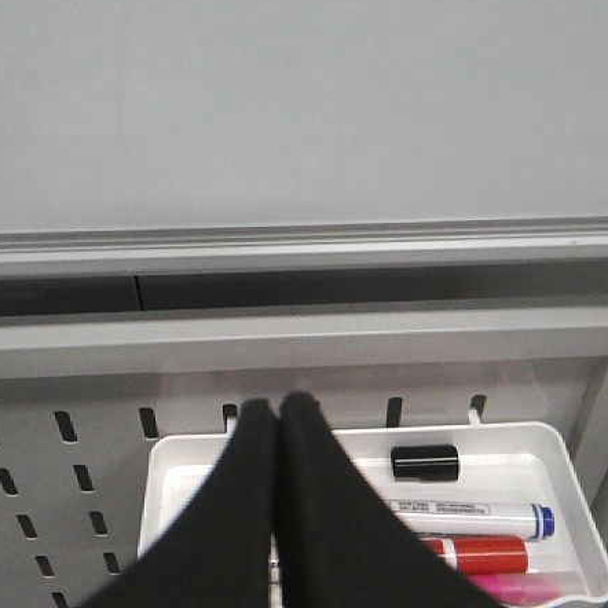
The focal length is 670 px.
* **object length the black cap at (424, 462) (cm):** 3.3
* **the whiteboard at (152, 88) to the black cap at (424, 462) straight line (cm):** 22.7
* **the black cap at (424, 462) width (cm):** 1.7
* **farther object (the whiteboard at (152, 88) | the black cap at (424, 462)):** black cap
